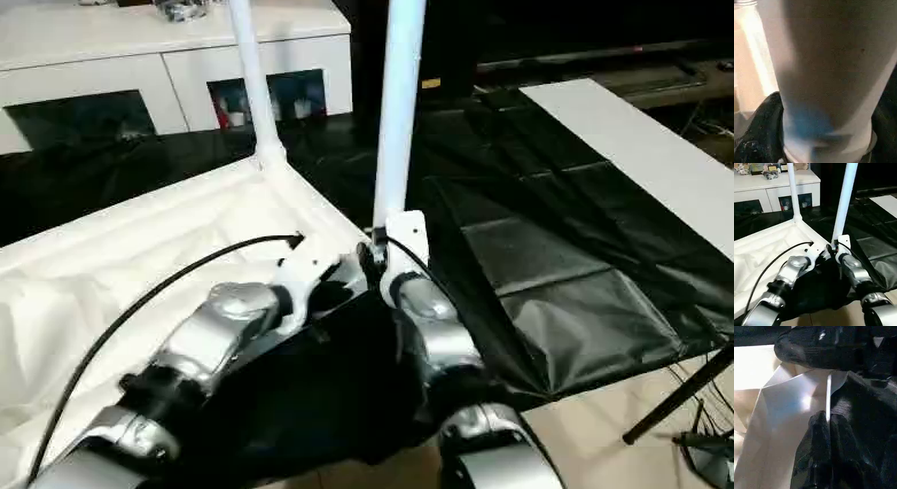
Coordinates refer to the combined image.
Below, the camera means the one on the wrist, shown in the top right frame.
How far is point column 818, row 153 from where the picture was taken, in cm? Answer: 7.3 centimeters
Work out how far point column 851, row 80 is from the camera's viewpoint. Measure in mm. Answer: 50 millimeters
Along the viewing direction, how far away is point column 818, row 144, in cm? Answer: 7.1 centimeters
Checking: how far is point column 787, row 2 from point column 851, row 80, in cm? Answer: 3.0 centimeters
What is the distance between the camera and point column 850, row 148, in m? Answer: 0.072 meters
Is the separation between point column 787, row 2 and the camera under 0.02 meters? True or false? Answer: false
